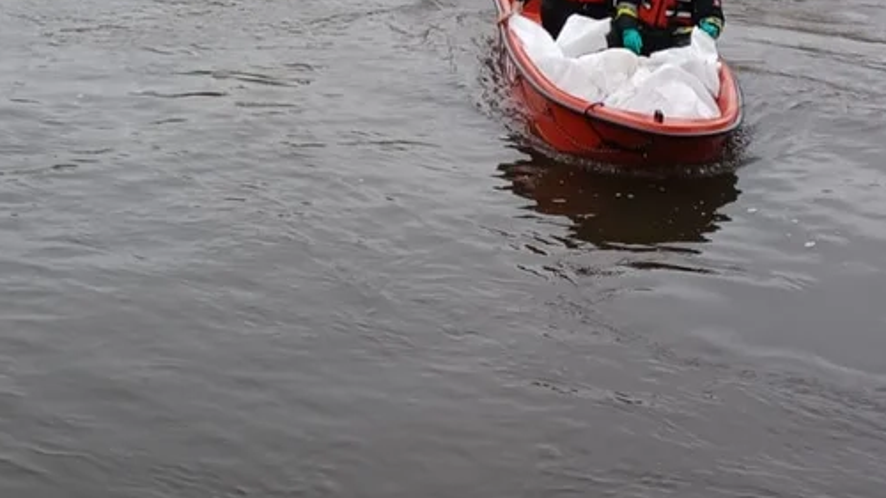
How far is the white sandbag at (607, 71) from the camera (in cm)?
878.9
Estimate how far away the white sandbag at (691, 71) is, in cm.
878.9
